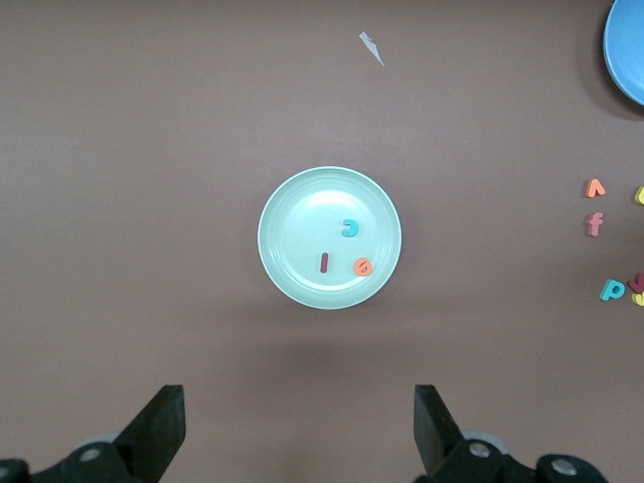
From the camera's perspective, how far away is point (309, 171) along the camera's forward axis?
52.8cm

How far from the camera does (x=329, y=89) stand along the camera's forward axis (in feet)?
1.78

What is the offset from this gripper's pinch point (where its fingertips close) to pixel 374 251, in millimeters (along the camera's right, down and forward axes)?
(80, -55, 387)

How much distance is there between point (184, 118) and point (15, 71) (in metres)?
0.25

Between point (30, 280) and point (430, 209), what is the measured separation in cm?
60.0

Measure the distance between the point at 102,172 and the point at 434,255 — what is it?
0.49 meters

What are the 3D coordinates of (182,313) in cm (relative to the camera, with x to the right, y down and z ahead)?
(-21.1, 10.0, 57.6)

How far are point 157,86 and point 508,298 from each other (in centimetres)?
58.7

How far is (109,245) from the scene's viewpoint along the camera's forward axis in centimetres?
57.1

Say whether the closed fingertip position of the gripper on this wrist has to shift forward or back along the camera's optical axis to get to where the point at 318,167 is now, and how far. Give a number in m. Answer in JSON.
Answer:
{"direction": "forward", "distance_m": 0.358}

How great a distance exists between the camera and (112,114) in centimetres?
55.5

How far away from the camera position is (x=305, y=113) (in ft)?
1.79

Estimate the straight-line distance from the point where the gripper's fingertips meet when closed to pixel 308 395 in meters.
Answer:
0.45

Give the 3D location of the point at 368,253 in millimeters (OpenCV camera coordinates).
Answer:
(62, 10, 553)

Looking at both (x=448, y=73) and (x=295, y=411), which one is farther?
(x=295, y=411)

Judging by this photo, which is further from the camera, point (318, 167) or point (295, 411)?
point (295, 411)

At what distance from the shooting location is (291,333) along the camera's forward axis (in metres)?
0.57

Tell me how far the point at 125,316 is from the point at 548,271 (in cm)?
62.4

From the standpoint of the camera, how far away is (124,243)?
0.57 metres

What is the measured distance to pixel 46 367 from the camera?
0.59 meters

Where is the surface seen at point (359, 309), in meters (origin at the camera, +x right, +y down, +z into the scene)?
(0.050, 0.092, 0.569)

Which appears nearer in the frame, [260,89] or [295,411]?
[260,89]

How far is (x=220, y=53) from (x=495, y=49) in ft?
1.25

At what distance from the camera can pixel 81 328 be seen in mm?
583

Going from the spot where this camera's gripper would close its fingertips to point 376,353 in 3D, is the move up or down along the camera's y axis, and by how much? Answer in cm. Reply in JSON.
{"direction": "down", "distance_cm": 9.6}
